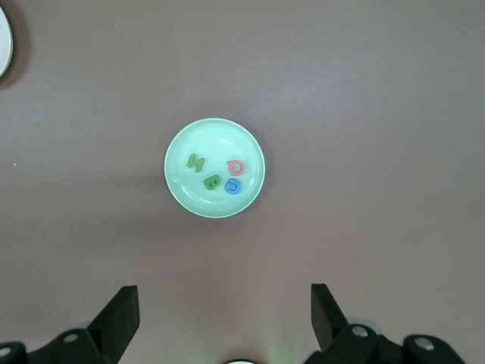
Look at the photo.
What's the depth to the mint green plate (cm)?
59.5 cm.

For the mint green plate, is its width over 30 cm? Reply YES or NO.
NO.

